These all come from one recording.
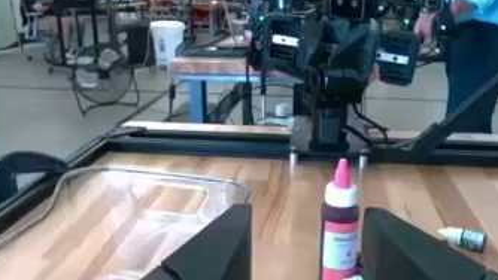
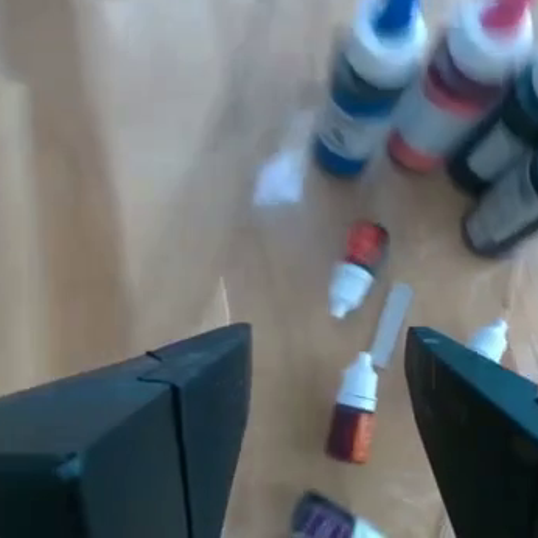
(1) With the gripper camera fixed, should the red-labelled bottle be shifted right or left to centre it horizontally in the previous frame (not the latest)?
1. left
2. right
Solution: 1
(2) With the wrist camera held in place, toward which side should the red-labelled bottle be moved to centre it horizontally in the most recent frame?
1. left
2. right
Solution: 1
